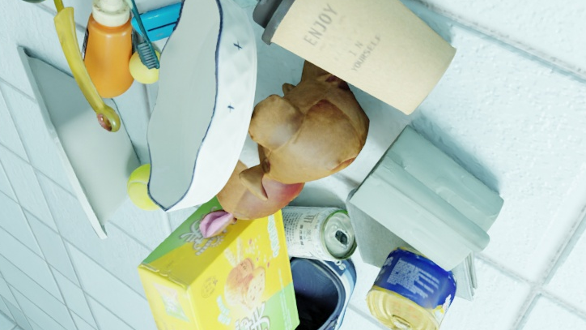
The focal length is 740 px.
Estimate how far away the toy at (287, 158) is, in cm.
69.2
